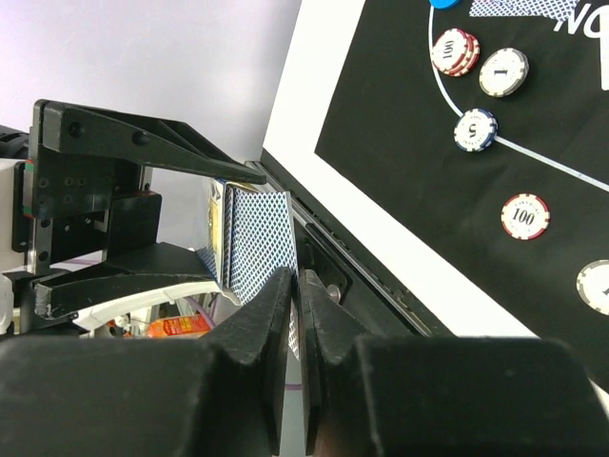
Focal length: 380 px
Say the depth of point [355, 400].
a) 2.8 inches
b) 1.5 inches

b) 1.5 inches

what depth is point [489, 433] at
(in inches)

1.1 inches

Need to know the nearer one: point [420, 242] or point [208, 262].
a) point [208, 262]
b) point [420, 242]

a) point [208, 262]

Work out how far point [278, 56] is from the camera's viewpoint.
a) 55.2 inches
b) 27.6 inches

b) 27.6 inches

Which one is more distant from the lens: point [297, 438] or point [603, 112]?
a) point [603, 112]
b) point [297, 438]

b) point [297, 438]

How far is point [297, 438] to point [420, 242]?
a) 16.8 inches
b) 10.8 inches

a) 16.8 inches

